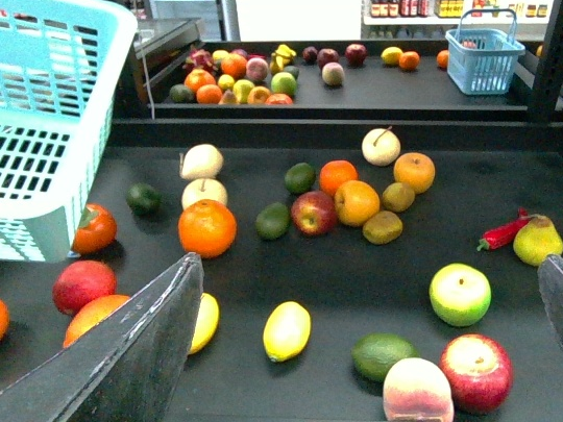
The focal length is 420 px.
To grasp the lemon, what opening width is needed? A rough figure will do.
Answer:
about 0.06 meters
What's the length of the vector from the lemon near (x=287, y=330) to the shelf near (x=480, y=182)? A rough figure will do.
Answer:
about 0.56 meters
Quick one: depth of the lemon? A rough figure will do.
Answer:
about 0.53 meters
